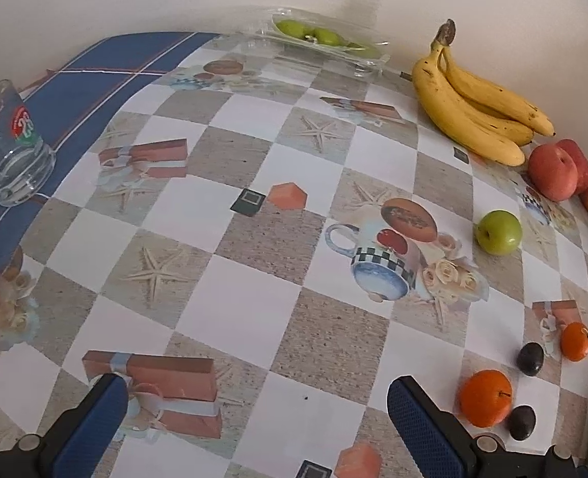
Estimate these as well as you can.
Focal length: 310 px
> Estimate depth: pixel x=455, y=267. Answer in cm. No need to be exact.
23
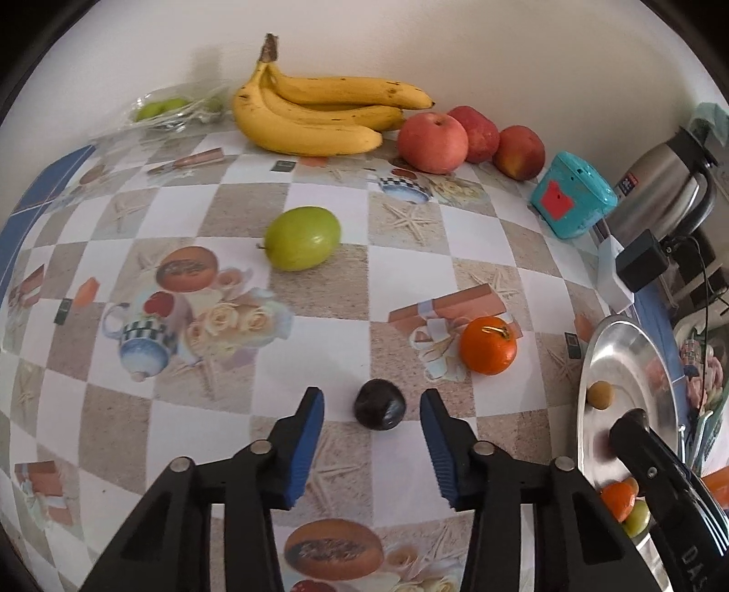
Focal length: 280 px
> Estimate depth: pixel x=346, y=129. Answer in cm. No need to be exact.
22
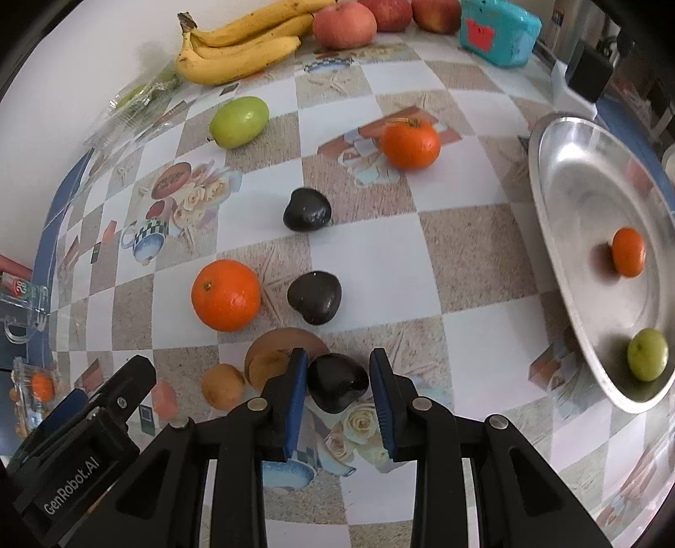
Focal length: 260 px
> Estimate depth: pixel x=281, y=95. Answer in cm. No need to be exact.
19
